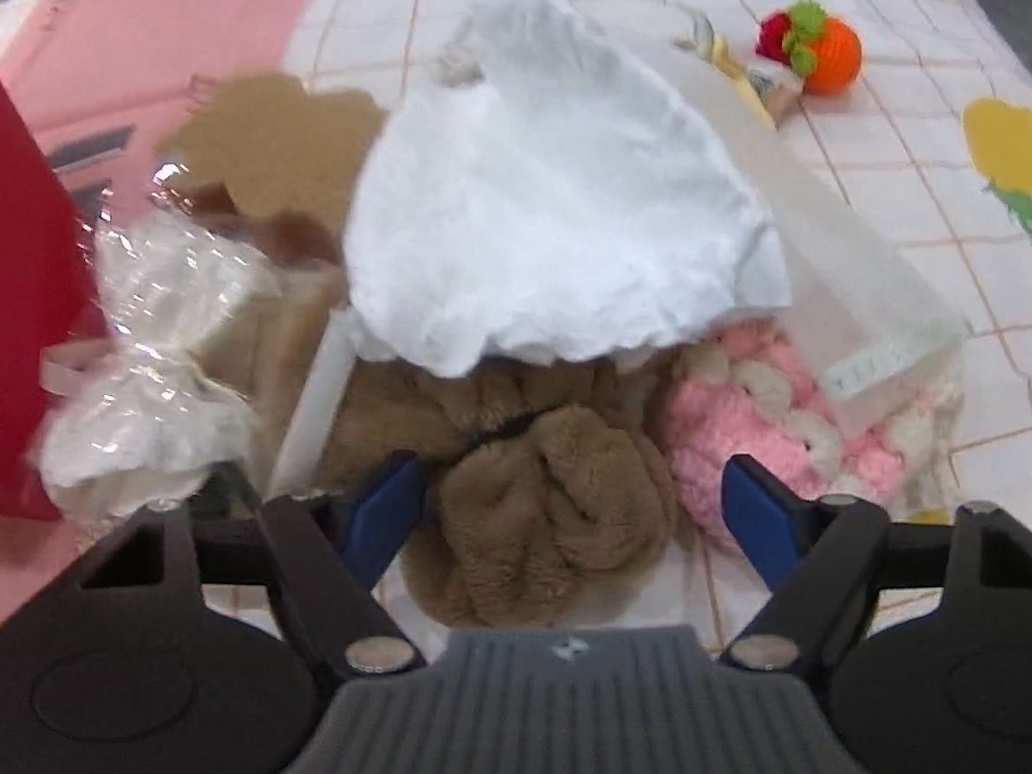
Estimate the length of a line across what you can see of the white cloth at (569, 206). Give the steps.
Physical size ≈ 8.3 cm
Edge pixels: (419, 364), (678, 93)
Size in the image = √((678 − 419)² + (364 − 93)²) = 375 px
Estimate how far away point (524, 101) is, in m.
0.175
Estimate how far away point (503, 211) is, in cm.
17.1
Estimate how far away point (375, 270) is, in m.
0.155
